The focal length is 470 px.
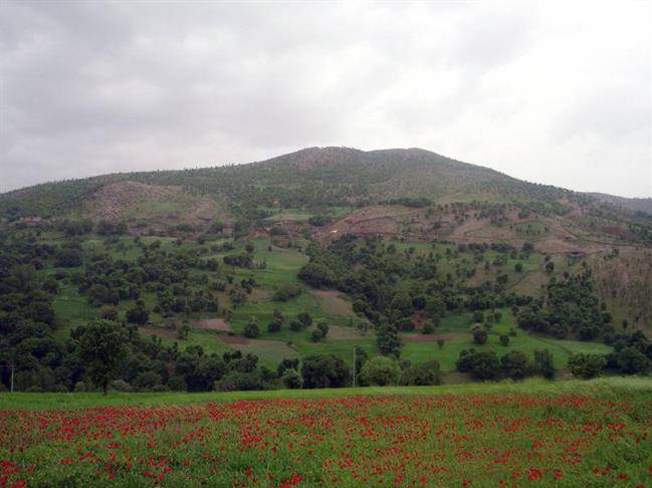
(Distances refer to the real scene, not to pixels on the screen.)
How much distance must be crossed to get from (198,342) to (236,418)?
195ft

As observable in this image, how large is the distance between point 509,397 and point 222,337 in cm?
6194

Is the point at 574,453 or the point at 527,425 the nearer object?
the point at 574,453

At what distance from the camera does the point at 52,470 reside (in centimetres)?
1089

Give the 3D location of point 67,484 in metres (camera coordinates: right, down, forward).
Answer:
(-5.82, 5.43, 10.66)

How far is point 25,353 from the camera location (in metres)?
61.5

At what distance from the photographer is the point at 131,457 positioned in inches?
480

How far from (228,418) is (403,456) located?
7622 mm

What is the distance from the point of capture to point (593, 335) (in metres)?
76.3

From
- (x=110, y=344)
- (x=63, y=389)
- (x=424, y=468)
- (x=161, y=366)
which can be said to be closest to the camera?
(x=424, y=468)

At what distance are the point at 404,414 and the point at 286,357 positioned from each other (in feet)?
174

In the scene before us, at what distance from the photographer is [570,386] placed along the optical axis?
23.9 m

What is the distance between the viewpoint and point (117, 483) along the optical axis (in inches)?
419

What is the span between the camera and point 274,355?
72106 millimetres

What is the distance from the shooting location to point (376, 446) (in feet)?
47.5

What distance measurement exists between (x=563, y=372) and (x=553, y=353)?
5923 mm

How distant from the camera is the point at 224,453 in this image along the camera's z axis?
42.4 feet

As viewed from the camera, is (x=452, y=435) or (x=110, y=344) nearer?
(x=452, y=435)

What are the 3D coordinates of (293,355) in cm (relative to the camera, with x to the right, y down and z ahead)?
(-493, 1720, 7248)

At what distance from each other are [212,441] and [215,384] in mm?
42734

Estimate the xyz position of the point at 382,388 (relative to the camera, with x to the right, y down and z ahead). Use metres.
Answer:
(3.74, 9.61, 31.47)

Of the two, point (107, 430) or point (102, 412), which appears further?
point (102, 412)

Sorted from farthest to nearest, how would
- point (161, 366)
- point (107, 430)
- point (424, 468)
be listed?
1. point (161, 366)
2. point (107, 430)
3. point (424, 468)
